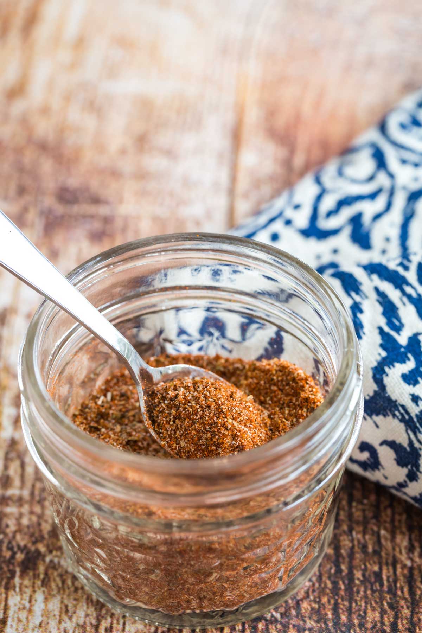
From the jar rim at (x=208, y=463) to the spice heaped on spoon at (x=205, y=418) it is 33 millimetres.
Measured end to end, the jar rim at (x=208, y=463) is approximately 68 millimetres.
The camera sees the jar rim at (x=208, y=463) at a depth of 209 millimetres.
